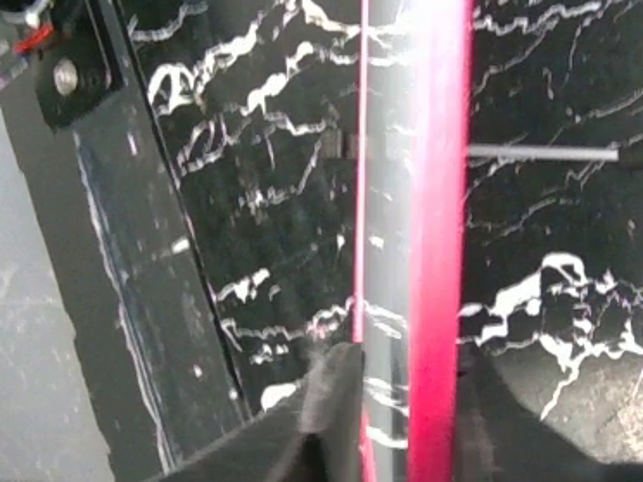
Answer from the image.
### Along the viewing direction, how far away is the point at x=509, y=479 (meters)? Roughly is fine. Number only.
0.08

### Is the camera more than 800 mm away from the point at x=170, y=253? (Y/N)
N

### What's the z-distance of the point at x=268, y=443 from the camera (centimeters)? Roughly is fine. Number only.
9

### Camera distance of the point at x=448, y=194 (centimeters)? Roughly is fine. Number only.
11

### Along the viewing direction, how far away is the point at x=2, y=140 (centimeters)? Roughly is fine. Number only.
58

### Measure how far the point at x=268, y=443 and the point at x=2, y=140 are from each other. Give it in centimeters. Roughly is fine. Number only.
54

